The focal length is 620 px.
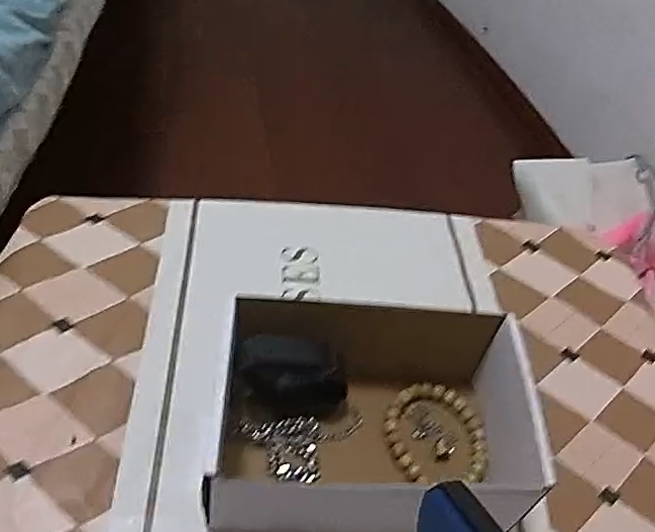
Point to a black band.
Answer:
[287,371]

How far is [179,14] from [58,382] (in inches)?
75.75

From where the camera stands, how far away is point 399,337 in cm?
39.1

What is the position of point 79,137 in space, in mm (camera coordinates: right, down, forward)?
(-583, -317, 1385)

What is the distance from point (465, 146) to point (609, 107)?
413 mm

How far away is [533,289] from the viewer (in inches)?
20.24

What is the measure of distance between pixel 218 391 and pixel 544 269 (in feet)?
1.13

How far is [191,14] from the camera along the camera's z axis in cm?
201.8

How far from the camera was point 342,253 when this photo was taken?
51.0cm

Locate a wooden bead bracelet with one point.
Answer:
(403, 452)

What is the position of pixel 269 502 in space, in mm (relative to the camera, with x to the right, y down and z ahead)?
(-25, 117, 294)

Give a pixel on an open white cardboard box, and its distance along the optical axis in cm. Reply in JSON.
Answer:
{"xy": [531, 397], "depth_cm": 33.9}

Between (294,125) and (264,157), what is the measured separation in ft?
0.56

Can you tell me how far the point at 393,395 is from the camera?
0.41 meters

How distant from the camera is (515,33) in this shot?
1.66 m

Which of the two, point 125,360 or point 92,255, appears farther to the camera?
point 92,255

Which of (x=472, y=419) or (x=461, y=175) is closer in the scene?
(x=472, y=419)

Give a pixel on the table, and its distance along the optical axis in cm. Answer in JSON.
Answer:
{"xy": [34, 427], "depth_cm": 34.9}

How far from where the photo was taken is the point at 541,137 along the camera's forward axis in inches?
62.34

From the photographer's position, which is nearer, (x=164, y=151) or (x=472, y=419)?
(x=472, y=419)

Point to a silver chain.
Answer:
(292, 449)

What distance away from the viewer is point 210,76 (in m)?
1.68
